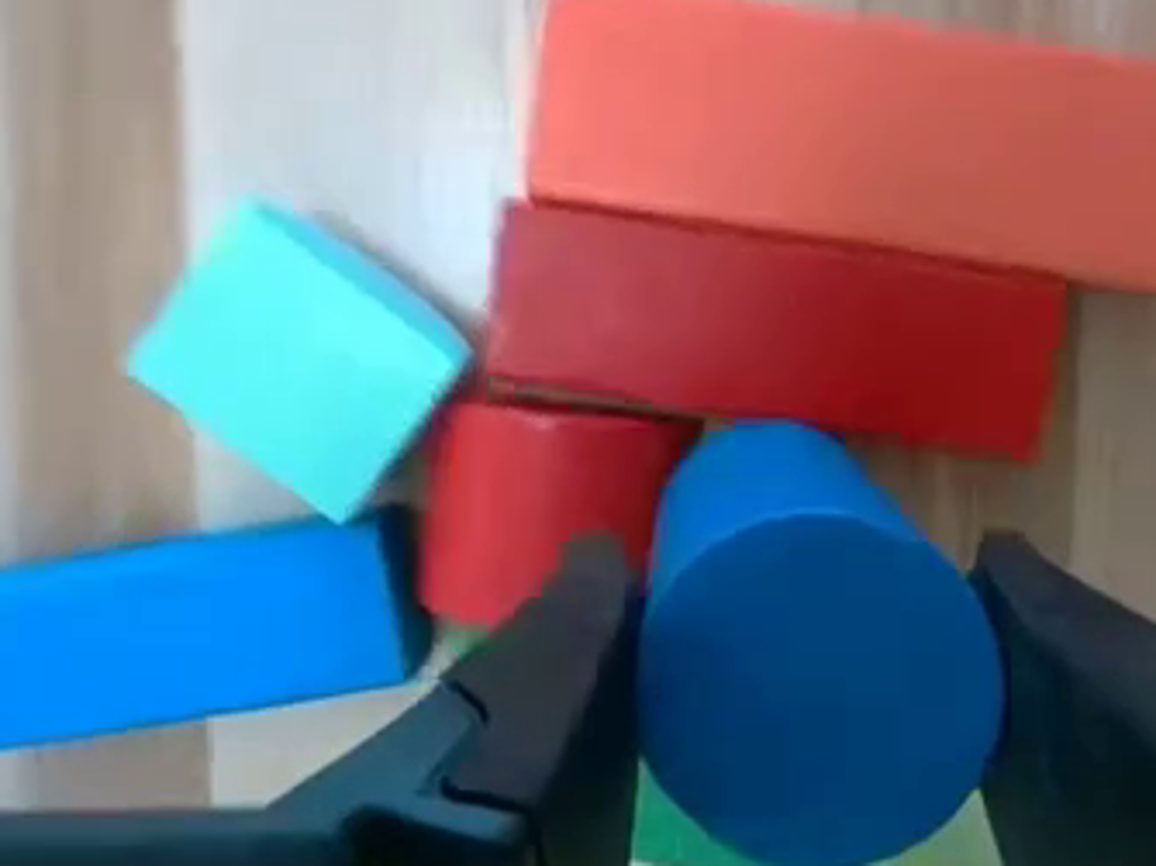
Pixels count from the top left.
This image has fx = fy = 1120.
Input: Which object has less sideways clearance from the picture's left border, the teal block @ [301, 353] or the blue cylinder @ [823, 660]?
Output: the teal block
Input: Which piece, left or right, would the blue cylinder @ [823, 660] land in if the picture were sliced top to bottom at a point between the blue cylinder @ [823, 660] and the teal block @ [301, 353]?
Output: right
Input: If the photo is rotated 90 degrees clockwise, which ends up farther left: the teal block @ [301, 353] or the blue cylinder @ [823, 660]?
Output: the blue cylinder
